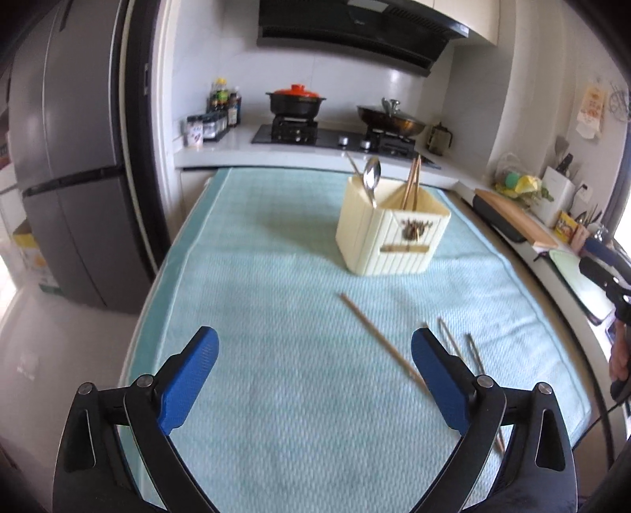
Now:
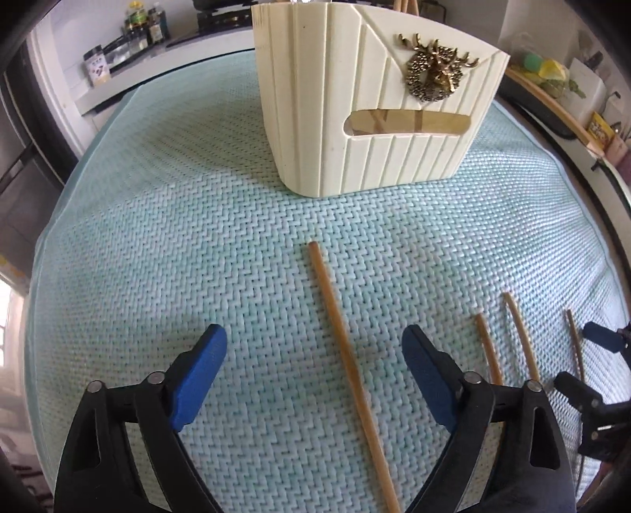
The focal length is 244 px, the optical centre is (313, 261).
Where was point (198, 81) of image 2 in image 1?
[283, 188]
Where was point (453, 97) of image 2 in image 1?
[420, 239]
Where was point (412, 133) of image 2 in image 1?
[403, 253]
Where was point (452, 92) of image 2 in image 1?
[420, 237]
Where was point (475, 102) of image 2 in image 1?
[431, 239]
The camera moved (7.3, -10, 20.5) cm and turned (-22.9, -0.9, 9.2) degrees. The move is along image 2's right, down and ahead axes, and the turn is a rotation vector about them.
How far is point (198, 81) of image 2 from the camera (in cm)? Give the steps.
In image 1: (283, 188)
Lens distortion: too large to triangulate
Estimated depth ≈ 29.0 cm
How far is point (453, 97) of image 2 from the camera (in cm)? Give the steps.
In image 1: (420, 239)
Lens distortion: too large to triangulate
Estimated depth ≈ 10.3 cm
